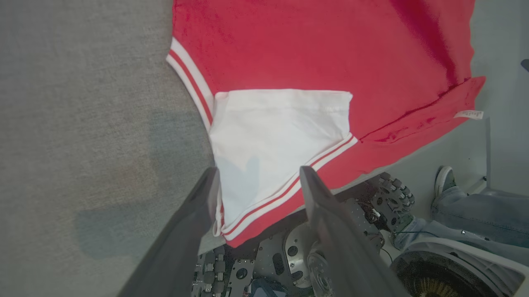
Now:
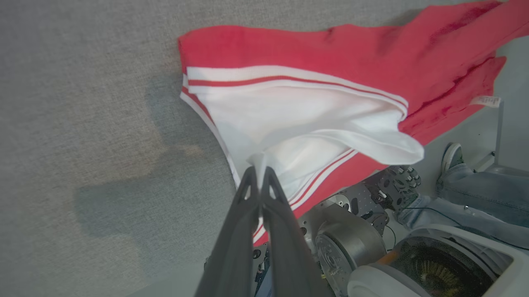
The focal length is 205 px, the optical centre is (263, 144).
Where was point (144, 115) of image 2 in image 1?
[120, 79]
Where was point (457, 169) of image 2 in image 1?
[451, 192]
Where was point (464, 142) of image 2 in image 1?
[455, 166]
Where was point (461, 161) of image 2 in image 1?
[454, 184]
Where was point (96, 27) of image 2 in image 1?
out of view
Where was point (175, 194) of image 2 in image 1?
[146, 173]
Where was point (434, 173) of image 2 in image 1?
[428, 195]
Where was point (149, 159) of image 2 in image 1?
[121, 129]
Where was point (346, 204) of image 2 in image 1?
hidden
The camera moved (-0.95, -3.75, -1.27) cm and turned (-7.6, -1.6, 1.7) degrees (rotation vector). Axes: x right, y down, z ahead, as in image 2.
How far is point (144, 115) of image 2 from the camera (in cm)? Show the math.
Match in image 1: (120, 79)
Lens distortion: small
Corrected for the turn = (120, 79) rotated by (7.6, 1.6, -1.7) degrees = (119, 54)
Shift in y = 54 - 115 = -61 px
Pixels from centre = 54 - 144 = -90 px
Depth = (focal length * move down - pixels from centre * move ahead) / shift = (205 * (-3.75) - (-90) * (-1.27)) / (-61) = (-768.75 - 114.3) / (-61) = -883.05 / (-61) = 14.5 cm
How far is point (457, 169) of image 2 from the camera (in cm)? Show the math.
Match in image 1: (451, 192)
Lens distortion: too large to triangulate
Estimated depth: about 80.8 cm
